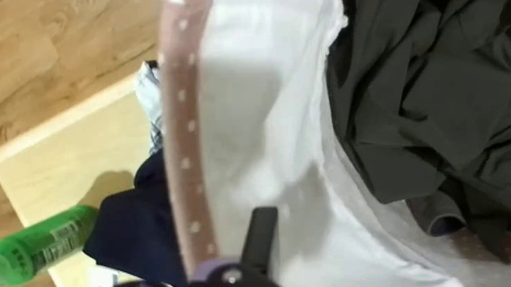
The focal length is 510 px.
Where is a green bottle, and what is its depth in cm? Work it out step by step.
Pixel: (38, 246)
Edge pixels: (19, 231), (41, 272)
Apparent size = sqrt((41 - 19)^2 + (272 - 231)^2) = 47 px
True size ≈ 6.1 cm
Distance = focal length * true size / apparent size = 510 * 6.1 / 47 = 66.2 cm
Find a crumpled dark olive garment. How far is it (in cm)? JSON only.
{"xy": [488, 84], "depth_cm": 41.6}
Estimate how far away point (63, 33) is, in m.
1.262
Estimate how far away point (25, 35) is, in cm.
129.1
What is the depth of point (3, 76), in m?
1.343
